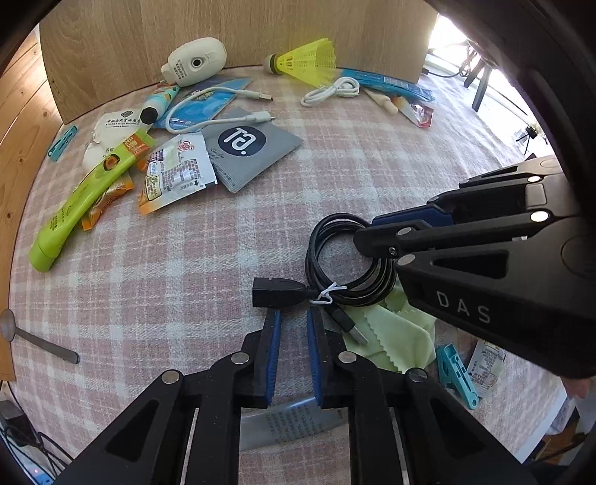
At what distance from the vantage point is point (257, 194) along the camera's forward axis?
0.583 feet

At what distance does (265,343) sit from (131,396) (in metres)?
0.136

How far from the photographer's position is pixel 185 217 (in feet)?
0.541

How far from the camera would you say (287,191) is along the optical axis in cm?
18.1

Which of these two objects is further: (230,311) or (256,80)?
(256,80)

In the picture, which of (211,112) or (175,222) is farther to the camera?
(211,112)

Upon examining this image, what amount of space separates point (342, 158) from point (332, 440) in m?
0.237

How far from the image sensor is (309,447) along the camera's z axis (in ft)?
0.399

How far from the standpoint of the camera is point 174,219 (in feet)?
0.536

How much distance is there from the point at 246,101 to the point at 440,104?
32.4 centimetres

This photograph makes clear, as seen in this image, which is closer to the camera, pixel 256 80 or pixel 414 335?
pixel 414 335

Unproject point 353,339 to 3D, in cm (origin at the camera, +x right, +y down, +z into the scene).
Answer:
(3.7, 5.4, 13.6)

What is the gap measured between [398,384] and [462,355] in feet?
0.479

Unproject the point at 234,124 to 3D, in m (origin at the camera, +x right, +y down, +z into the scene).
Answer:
(-0.059, -0.126, 0.194)

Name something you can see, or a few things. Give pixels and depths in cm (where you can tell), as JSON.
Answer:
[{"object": "coiled black cable", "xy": [311, 257]}, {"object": "teal clip", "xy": [456, 373], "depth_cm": 12.2}, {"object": "pale green cloth", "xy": [394, 335], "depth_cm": 13.3}, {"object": "white tie", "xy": [324, 294]}, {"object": "yellow shuttlecock", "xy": [308, 62], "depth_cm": 21.1}, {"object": "wooden wall", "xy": [223, 22]}]

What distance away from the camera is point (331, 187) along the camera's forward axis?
18.7 centimetres

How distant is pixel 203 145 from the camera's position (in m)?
0.178

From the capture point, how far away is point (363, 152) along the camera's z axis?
0.205 meters
